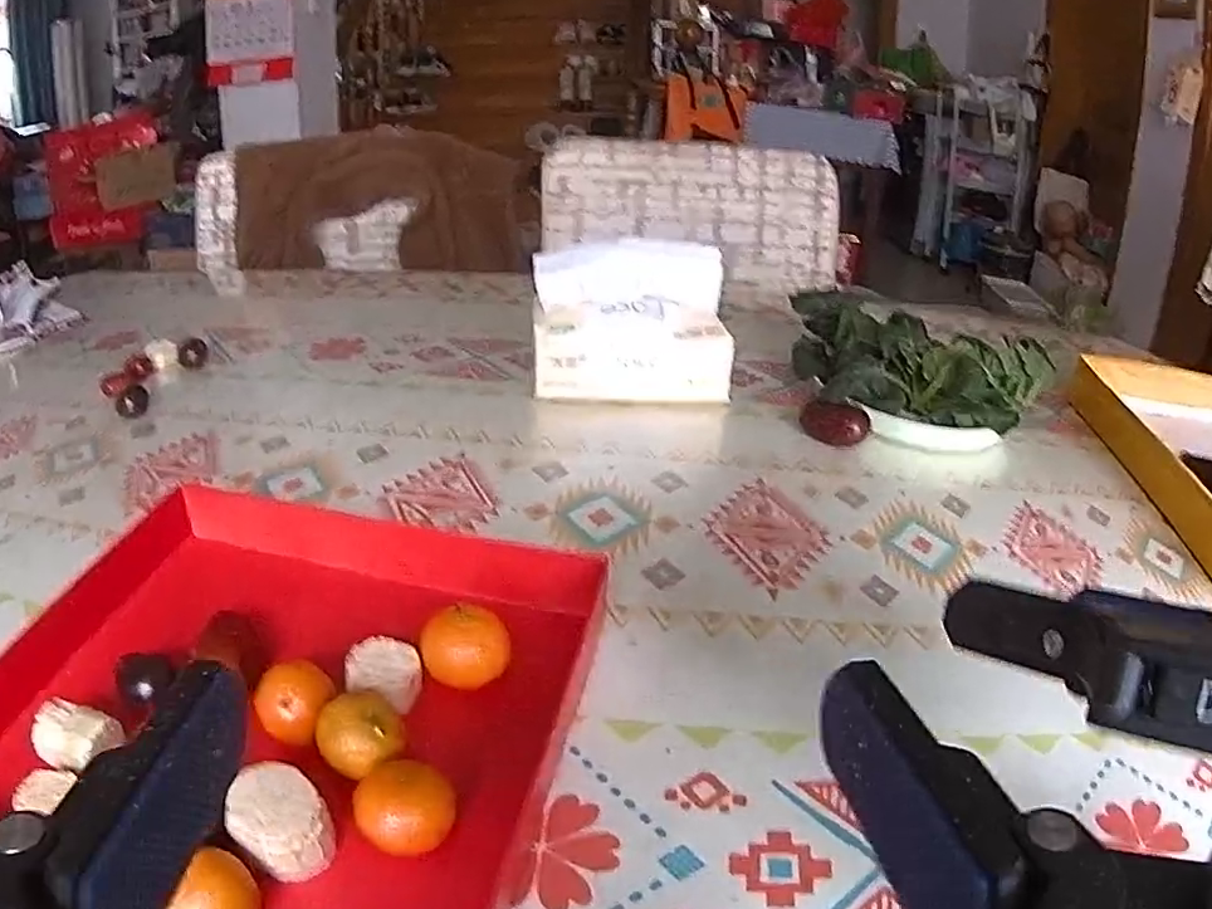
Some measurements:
Before I go further, how long is the tissue box located at (597, 350)?
=> 13.9 cm
Set the gripper width for the tissue box located at (597, 350): how wide is it?
=> 7.0 cm
How do the orange located at (401, 804) and the yellow box located at (1135, 446) compare, which is closer to the camera?
=> The orange
What distance is there between the tissue box located at (597, 350) and the yellow box located at (1135, 446)?
=> 42.1 cm
What's the camera depth reading for the tissue box located at (597, 350)?
=> 53.0 cm
